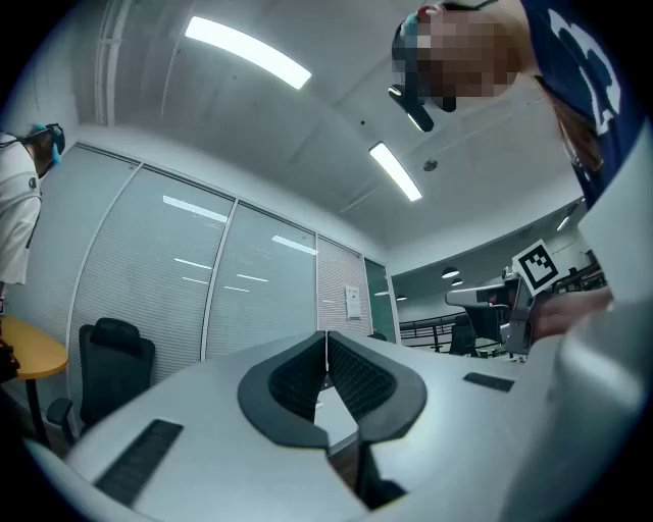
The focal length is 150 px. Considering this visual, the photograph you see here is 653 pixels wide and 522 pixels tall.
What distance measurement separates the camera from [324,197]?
2602mm

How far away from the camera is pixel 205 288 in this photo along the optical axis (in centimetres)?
100.6

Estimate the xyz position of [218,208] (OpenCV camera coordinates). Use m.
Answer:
(-1.022, -0.487, 1.254)

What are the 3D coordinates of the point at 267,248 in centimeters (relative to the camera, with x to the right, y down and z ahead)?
(-60.3, -11.7, 152.6)

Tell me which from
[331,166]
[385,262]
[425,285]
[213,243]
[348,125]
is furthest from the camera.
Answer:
[425,285]

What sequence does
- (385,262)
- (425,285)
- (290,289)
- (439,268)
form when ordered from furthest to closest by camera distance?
(425,285) → (439,268) → (385,262) → (290,289)

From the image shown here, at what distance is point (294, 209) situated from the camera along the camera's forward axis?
197.2cm

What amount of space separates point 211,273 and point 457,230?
3.93 meters

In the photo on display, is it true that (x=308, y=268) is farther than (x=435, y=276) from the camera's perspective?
No

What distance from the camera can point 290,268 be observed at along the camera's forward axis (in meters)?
1.64

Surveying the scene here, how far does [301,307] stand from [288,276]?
0.35 meters

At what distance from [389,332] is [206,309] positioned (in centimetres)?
292.2

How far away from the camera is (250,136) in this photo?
1.75m

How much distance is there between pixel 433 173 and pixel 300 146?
8.520 feet

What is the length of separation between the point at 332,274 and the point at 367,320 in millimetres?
987

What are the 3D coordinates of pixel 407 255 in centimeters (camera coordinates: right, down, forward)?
(181.8, -9.5, 322.3)

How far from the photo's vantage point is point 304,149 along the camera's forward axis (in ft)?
6.90

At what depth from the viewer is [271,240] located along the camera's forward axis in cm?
158.6

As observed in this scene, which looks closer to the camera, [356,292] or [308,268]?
[308,268]

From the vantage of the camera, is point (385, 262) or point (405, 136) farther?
point (385, 262)

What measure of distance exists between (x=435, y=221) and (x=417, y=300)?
17.467ft

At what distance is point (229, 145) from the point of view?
1.49 meters

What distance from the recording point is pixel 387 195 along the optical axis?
10.053 ft
